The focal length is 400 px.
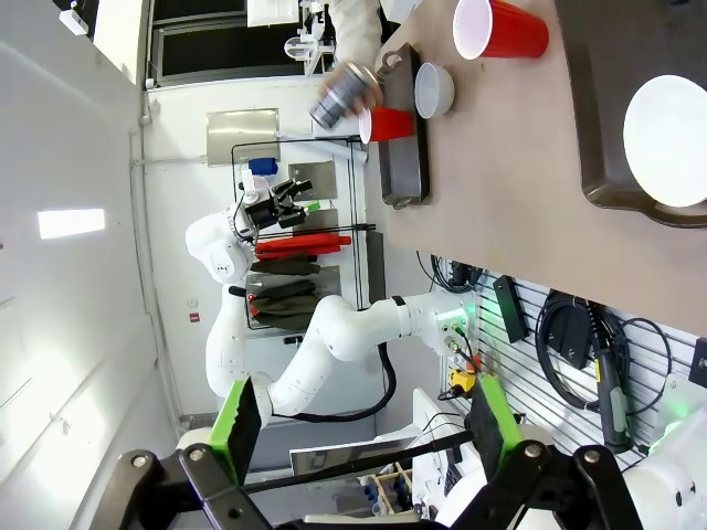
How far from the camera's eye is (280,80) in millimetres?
4330

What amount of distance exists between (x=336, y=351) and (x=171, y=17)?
17.438 feet

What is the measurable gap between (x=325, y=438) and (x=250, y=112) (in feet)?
12.278

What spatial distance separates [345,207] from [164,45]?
318.8 cm

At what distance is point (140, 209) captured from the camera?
3.779 m

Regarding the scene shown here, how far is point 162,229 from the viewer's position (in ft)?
13.276

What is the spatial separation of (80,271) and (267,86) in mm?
3059

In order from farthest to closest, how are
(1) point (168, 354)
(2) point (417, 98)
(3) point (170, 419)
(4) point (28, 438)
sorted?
1. (1) point (168, 354)
2. (3) point (170, 419)
3. (4) point (28, 438)
4. (2) point (417, 98)

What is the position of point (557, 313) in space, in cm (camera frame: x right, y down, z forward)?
(38.4, 7.7, 69.0)

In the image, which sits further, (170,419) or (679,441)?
(170,419)

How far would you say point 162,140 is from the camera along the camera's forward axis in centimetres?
402.8

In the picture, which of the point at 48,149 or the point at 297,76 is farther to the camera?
the point at 297,76

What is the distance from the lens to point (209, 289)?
4166 millimetres

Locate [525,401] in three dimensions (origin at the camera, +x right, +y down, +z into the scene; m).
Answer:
(0.389, 0.293, 0.823)

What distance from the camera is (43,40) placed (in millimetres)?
1776

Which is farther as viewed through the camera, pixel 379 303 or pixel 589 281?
pixel 379 303

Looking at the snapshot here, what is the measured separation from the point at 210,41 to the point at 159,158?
1.706 meters

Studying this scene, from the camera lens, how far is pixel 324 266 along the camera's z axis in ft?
14.687

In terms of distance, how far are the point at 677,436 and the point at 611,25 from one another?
50.6 centimetres

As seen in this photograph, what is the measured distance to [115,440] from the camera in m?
2.282

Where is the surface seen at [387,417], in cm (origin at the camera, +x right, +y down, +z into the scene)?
(35.0, 154.4, 405.7)

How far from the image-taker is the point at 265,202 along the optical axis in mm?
899

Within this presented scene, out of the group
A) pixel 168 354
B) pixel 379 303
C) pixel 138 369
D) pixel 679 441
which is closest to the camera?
pixel 679 441
